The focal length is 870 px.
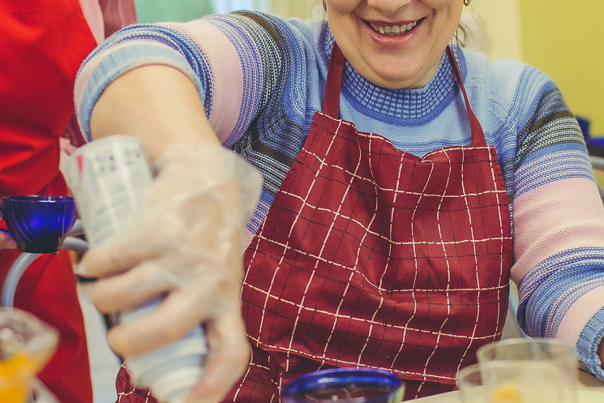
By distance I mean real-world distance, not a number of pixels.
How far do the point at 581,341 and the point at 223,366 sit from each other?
57 cm

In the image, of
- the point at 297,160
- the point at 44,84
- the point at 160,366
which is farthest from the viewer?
the point at 44,84

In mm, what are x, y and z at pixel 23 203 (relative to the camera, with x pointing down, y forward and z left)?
(2, 1131, 363)

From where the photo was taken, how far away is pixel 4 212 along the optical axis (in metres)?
1.15

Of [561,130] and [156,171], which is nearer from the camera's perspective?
[156,171]

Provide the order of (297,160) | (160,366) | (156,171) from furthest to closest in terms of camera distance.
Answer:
(297,160) → (156,171) → (160,366)

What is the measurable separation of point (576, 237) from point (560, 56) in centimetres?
229

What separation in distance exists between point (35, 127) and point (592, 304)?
98 centimetres

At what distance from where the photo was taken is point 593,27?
3.23 meters

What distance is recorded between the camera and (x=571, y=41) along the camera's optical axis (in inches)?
128

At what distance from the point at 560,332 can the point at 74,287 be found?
89cm

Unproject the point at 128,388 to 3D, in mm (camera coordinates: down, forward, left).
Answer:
(259, 1215, 240)

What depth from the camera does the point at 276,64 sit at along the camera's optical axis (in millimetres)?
1191

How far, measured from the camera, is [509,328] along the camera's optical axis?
1.55m

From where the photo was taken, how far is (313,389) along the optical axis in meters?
0.81

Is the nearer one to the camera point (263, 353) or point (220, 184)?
point (220, 184)

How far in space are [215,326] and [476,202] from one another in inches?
24.2

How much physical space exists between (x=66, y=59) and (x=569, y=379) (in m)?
1.05

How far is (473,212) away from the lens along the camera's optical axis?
118cm

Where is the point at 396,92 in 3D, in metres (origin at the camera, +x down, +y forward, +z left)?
(-0.16, 1.25, -0.14)

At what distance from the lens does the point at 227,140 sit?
3.90 feet

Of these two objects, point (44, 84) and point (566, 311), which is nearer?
point (566, 311)

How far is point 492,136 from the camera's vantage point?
125cm
